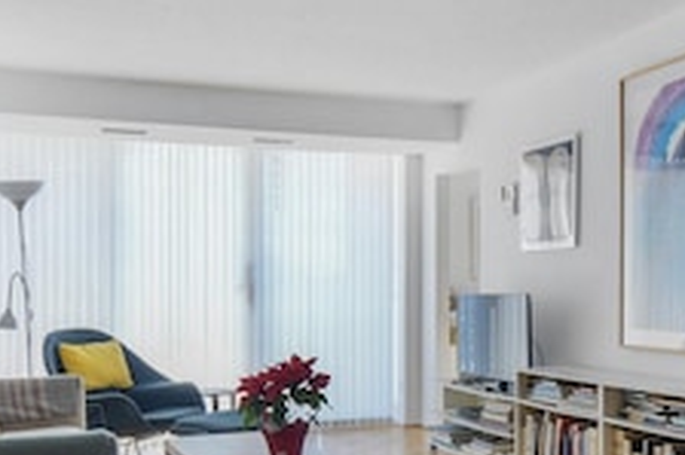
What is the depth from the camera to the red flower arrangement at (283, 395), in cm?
370.7
